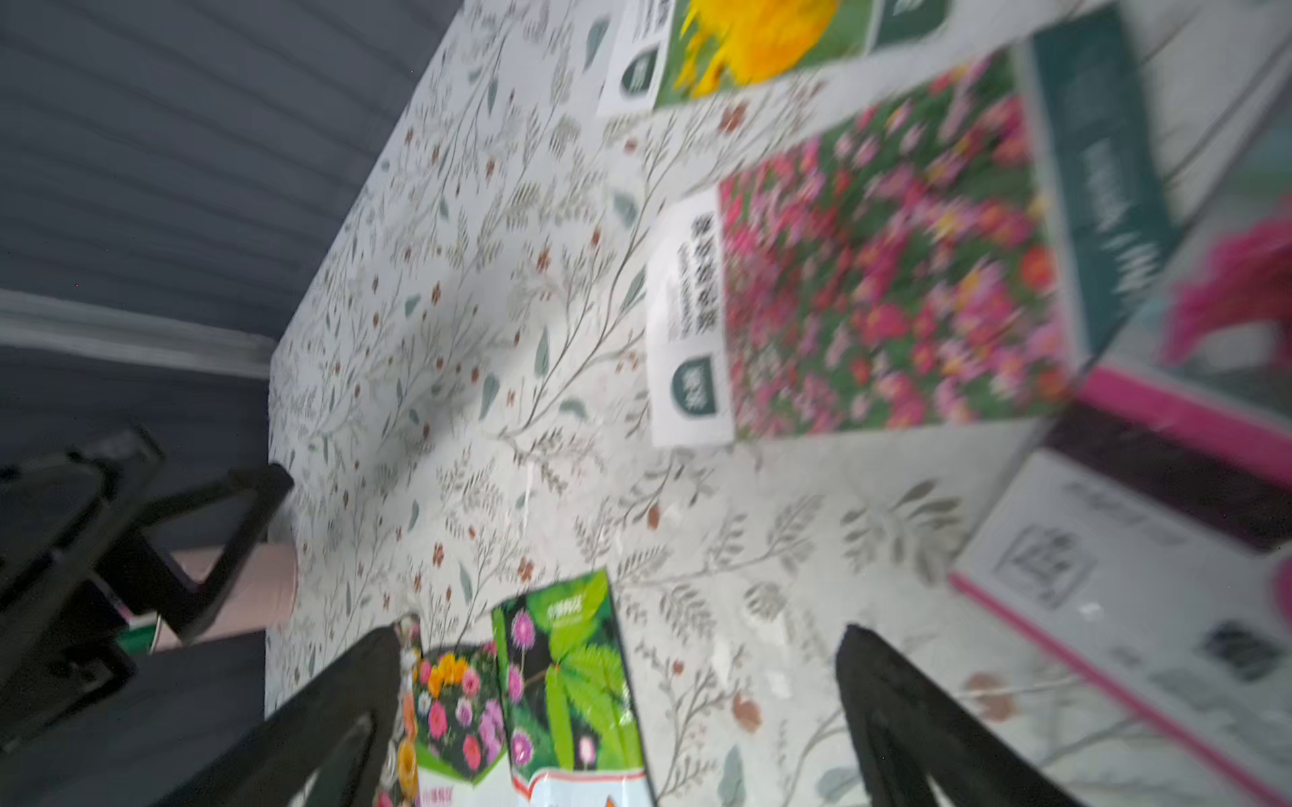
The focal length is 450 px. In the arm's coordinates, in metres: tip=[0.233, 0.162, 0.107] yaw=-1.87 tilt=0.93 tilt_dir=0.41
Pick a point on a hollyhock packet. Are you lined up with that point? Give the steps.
Hollyhock packet: pixel (899, 278)
Where the gripper would land if lowered vertically: (806, 582)
Offset right in the picture ~ 0.040 m
Offset up in the picture ~ 0.101 m
Picture right, in the arm's axes = (cos(yaw), sin(yaw)) = (cos(-1.87), sin(-1.87)) = (-0.295, -0.956)
Picture up, in the arm's axes = (-sin(yaw), cos(yaw)) = (0.956, -0.295)
Move = offset right * picture right + offset up * picture up = 0.040 * (-0.295, -0.956) + 0.101 * (0.956, -0.295) = (0.085, -0.068) m
New position = tip + move = (0.233, 0.162) + (0.085, -0.068) = (0.318, 0.094) m
Length of the move = sqrt(0.085**2 + (-0.068)**2) = 0.109 m
Lined up (within 0.02 m)? 0.109 >= 0.02, so no
